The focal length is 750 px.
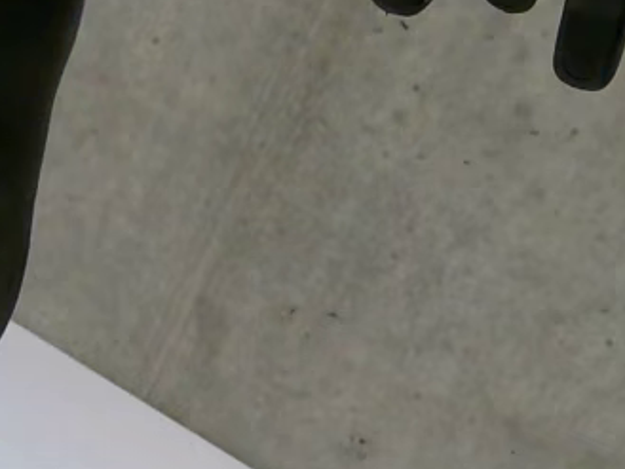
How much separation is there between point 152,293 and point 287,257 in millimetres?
143

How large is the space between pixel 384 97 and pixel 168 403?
1.173 ft

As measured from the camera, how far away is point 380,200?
2.187 feet

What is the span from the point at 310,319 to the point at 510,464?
21.9 cm

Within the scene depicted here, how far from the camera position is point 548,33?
61.9cm

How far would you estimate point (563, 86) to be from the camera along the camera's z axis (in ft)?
2.02

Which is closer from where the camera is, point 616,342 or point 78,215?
point 616,342

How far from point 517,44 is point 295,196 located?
0.23 m

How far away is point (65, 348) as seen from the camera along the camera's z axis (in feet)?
2.51

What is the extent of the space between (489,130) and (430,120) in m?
0.05

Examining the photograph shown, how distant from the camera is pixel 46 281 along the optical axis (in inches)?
30.43

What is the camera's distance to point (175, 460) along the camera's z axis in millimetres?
663

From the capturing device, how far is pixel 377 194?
26.26 inches

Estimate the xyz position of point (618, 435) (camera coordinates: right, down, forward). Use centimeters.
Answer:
(25.8, 17.0, 60.6)

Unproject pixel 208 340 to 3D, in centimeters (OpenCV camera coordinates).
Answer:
(-9.9, 10.2, 72.0)

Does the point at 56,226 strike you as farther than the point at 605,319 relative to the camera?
Yes

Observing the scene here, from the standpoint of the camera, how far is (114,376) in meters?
0.75

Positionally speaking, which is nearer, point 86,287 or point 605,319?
point 605,319

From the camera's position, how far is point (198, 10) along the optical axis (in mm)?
717

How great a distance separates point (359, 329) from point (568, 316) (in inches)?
7.22

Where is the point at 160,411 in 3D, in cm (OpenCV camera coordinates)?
(-14.8, 17.3, 73.5)
